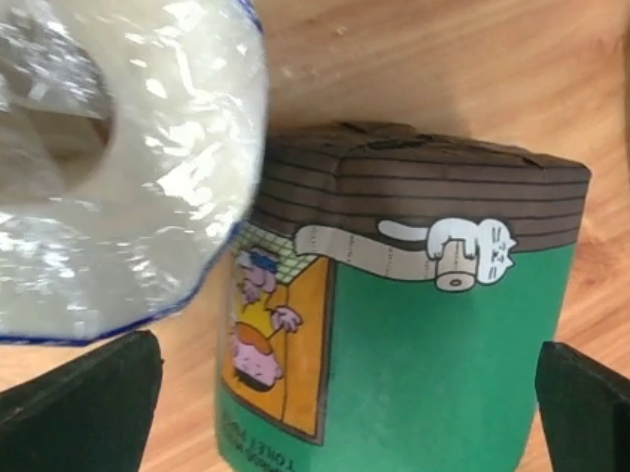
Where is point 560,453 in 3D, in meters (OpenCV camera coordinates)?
(0.049, 0.043, 0.121)

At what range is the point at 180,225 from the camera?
5.97 inches

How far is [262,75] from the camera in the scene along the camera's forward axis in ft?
0.487

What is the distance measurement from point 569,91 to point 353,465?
0.198 m

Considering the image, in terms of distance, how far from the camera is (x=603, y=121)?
29.2 centimetres

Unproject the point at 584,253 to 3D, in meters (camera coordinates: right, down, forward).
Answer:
(0.133, 0.009, 0.305)

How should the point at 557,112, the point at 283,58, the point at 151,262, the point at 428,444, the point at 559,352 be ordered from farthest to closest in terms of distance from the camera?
the point at 557,112, the point at 283,58, the point at 428,444, the point at 151,262, the point at 559,352

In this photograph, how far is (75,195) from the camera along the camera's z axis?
14.6cm

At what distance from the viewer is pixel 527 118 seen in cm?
28.2

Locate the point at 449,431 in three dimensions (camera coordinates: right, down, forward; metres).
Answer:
(0.039, 0.057, 0.180)

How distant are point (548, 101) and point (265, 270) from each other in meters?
0.171

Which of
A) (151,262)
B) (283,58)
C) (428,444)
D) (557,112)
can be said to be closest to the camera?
(151,262)

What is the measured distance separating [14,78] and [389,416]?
0.123 meters

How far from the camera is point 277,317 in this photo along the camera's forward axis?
18.0 cm

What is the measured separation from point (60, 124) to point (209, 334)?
0.469 ft

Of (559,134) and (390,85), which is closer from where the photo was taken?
(390,85)

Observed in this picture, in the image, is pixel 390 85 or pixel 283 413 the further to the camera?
pixel 390 85

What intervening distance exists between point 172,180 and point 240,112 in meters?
0.022

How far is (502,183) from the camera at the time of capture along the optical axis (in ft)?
0.562

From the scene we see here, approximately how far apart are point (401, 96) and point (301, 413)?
14.4 centimetres

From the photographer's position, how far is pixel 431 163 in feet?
0.540

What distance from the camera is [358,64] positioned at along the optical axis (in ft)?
0.854

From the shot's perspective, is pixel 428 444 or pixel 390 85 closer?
pixel 428 444
